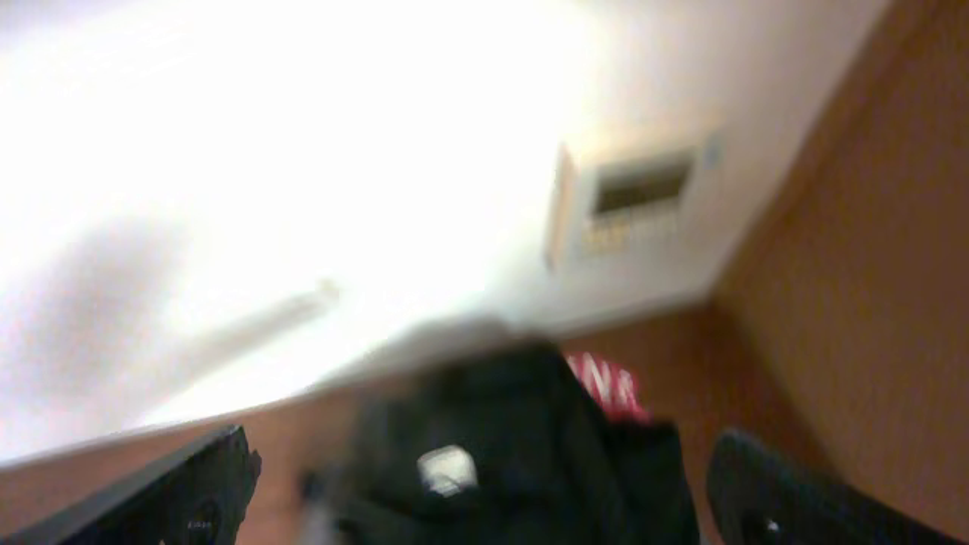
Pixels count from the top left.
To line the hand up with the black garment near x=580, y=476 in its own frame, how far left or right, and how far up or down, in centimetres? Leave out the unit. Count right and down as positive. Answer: (6.7, 19.2)
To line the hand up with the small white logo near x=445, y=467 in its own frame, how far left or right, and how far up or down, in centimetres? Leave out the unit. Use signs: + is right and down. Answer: (-2.6, 20.6)
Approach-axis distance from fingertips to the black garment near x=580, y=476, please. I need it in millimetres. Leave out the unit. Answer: 172
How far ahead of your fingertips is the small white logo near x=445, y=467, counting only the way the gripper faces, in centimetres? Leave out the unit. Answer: 19.2
